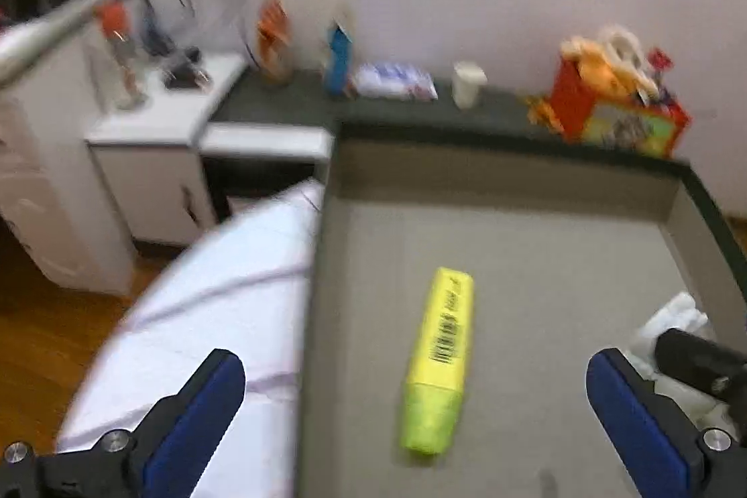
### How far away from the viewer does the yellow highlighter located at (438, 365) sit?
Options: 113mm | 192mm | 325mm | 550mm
192mm

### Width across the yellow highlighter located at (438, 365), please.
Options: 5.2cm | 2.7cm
2.7cm

